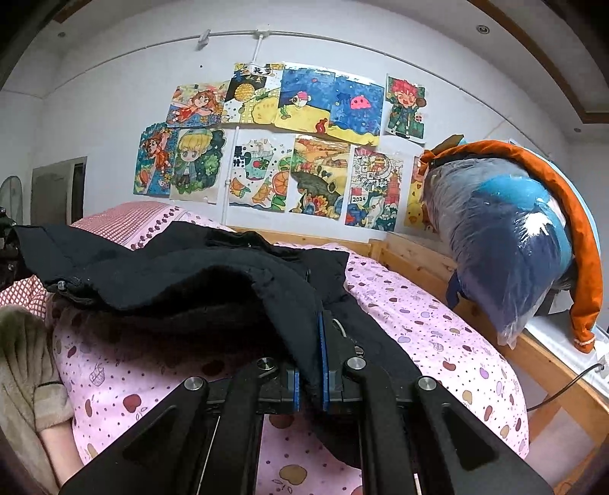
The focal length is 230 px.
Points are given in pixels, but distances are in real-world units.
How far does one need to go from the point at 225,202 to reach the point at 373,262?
695 mm

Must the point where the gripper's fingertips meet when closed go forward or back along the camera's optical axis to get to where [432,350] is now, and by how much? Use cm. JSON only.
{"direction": "forward", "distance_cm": 12.9}

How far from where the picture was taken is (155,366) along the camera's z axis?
0.532ft

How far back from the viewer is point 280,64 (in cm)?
85.5

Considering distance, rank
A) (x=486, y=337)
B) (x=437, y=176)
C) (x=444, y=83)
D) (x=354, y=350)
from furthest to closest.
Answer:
(x=444, y=83) → (x=437, y=176) → (x=486, y=337) → (x=354, y=350)

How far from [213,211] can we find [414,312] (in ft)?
3.060

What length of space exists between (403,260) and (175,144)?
3.726ft

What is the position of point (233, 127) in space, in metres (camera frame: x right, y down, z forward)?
(-0.331, -0.589, 0.921)

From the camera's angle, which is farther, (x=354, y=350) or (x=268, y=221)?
(x=268, y=221)

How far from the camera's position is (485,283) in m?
0.340

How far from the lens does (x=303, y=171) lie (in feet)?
3.283

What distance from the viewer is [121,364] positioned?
0.491ft

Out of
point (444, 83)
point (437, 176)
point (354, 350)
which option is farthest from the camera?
point (444, 83)

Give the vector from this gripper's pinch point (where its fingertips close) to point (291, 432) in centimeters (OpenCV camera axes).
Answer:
(-1.2, 9.0, 0.5)

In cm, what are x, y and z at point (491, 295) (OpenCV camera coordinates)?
(33.3, 7.0, 32.3)

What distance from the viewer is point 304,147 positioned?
972mm

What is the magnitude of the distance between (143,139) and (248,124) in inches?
22.67

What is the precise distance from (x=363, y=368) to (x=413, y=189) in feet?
3.834

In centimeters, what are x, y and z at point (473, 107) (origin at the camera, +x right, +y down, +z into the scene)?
(103.0, -91.5, 94.7)

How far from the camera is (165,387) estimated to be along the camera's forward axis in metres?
0.145

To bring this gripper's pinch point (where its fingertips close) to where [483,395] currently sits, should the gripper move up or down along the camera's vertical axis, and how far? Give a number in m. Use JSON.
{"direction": "down", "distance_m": 0.117}

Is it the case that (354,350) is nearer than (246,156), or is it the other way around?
(354,350)

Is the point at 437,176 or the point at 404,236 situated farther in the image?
the point at 404,236

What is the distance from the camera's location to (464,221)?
423mm

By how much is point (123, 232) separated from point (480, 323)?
2.875 feet

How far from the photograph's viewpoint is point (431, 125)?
0.971 meters

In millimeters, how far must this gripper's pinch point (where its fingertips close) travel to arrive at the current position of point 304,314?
28
